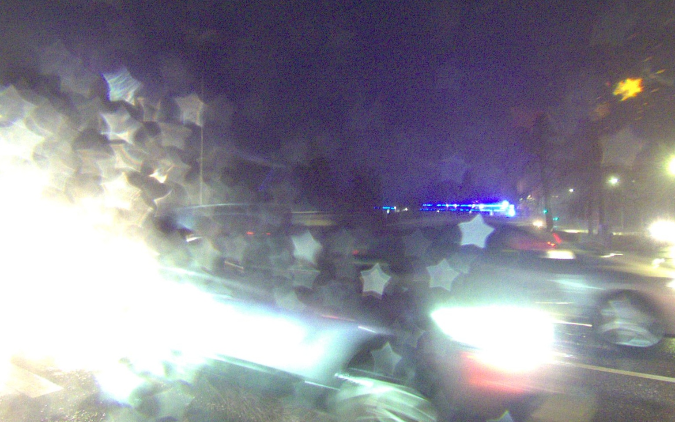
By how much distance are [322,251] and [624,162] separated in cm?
4038

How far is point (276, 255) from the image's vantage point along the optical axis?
14.6 ft

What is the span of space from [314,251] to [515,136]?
101ft

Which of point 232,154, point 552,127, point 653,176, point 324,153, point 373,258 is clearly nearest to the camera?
point 373,258

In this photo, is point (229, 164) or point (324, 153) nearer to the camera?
point (324, 153)

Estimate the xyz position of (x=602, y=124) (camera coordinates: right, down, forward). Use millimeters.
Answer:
(24484, -7763, 41537)

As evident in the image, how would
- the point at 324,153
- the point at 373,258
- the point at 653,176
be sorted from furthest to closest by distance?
the point at 324,153, the point at 653,176, the point at 373,258

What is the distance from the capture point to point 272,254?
431cm

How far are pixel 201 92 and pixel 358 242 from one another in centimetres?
224

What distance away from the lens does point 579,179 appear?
29.1 meters

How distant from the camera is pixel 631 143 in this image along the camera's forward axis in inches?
1325

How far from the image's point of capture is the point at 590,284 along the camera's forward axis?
495cm

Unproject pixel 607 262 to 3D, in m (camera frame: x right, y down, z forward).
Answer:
(3.00, 0.56, 5.00)

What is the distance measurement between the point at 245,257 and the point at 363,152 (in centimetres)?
3732

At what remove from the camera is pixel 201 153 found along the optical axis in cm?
1966

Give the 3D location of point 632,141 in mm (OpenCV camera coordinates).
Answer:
(22911, -5250, 35008)

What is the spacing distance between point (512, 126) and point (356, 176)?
49.6ft

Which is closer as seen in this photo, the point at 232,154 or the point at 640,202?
the point at 640,202

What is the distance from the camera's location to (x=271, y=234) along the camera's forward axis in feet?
10.7

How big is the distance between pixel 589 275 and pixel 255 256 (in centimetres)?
368

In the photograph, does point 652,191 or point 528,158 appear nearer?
point 528,158

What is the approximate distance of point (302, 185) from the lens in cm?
4284

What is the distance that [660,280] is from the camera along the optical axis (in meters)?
4.93
